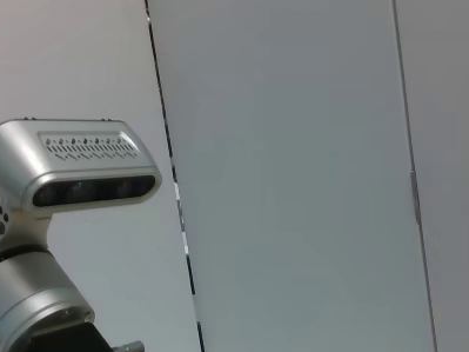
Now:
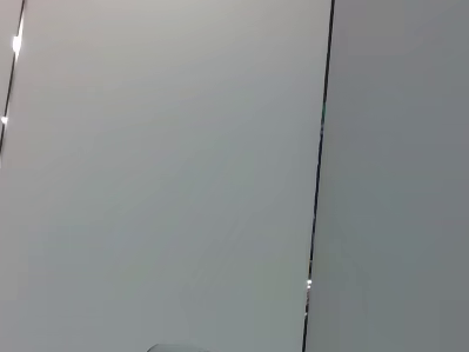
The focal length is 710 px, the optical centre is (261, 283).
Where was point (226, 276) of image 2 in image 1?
[71, 100]
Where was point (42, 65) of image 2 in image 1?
out of view
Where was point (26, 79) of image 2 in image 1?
out of view
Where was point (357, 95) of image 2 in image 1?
out of view
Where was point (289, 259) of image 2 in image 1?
[133, 68]
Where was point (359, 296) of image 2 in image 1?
[206, 90]
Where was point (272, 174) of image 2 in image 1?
out of view
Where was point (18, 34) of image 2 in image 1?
out of view
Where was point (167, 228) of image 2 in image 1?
out of view
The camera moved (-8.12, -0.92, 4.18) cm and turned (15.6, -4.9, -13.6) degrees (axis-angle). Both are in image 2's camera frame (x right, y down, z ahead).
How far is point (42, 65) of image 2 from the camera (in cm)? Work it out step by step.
Match in image 1: out of view, so can't triangulate
Depth by eye ≈ 79.9 cm
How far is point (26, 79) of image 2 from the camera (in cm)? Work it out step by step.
Match in image 1: out of view, so can't triangulate
Depth by eye ≈ 78.9 cm
